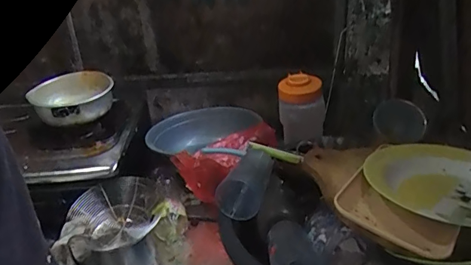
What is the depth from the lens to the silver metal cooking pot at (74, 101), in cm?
110.6
